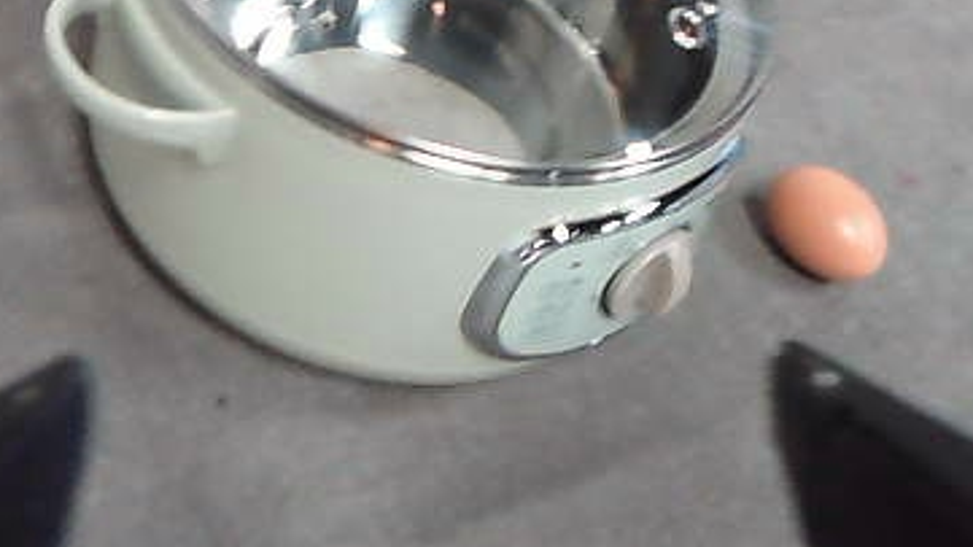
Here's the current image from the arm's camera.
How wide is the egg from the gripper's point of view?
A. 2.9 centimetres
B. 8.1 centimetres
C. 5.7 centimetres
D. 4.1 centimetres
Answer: C
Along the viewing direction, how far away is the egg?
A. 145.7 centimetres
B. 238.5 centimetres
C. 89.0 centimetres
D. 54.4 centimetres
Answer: D
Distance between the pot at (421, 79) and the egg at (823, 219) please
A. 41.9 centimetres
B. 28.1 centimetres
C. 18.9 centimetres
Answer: C
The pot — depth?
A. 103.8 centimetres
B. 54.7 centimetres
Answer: B
